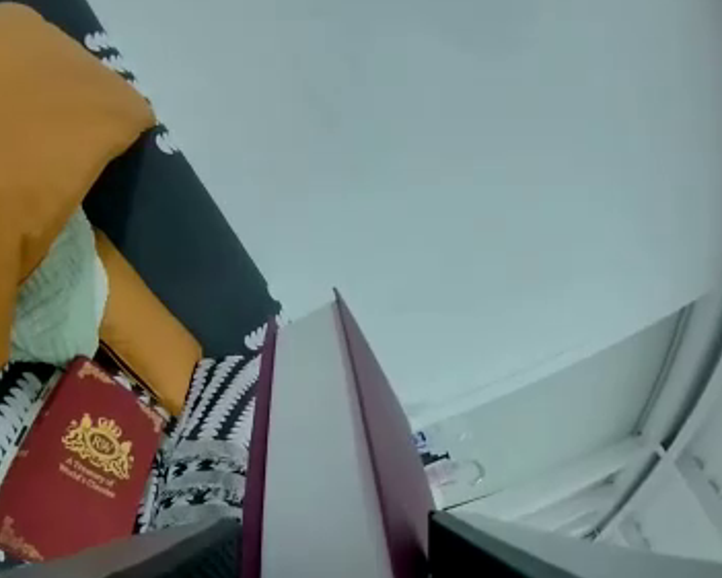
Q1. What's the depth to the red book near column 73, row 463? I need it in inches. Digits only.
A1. 9.6

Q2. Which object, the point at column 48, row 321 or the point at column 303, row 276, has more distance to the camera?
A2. point at column 303, row 276

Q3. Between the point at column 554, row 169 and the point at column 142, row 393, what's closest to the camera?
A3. point at column 142, row 393

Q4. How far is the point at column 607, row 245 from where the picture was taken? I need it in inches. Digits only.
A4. 35.9

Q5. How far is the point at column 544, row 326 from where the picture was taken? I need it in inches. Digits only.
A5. 40.0

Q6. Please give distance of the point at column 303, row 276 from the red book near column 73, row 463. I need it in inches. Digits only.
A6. 24.5

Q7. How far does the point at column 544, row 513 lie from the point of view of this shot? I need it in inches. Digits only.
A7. 95.7

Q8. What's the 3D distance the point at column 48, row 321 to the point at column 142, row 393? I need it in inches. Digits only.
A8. 10.9

